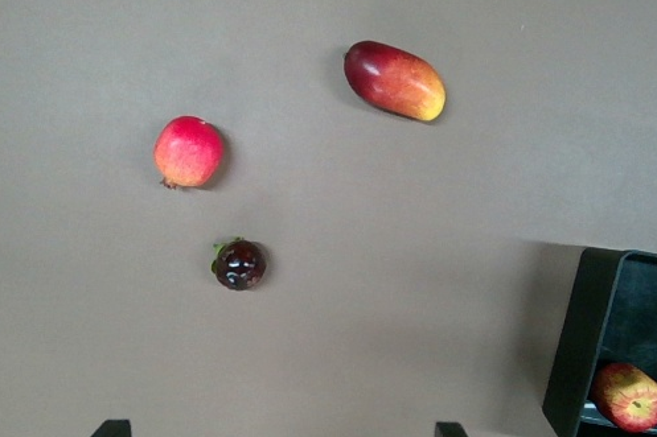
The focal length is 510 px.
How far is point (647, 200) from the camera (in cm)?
60.8
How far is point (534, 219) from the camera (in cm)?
61.8
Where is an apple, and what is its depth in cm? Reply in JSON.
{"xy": [628, 398], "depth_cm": 58.1}
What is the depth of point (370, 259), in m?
0.63
